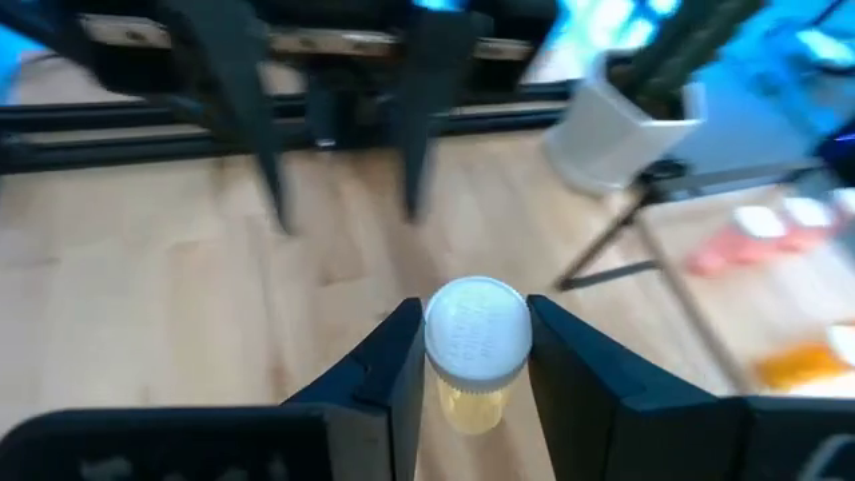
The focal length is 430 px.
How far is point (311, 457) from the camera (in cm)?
3.6
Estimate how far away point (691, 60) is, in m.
0.422
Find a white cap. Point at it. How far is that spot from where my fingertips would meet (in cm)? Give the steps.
Where the fingertips would meet: at (477, 314), depth ≈ 10.9 cm
White cap: at (476, 313), depth ≈ 9.7 cm
Forward = object depth - fingertip depth = 9.7 - 10.9 = -1.2 cm
Right of the fingertips ≈ -0.1 cm
Down from the fingertips ≈ -0.2 cm
Distance = √(forward² + right² + down²) = √((-1.2)² + (-0.1)² + (-0.2)²) = 1.2 cm
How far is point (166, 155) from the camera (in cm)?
45.2
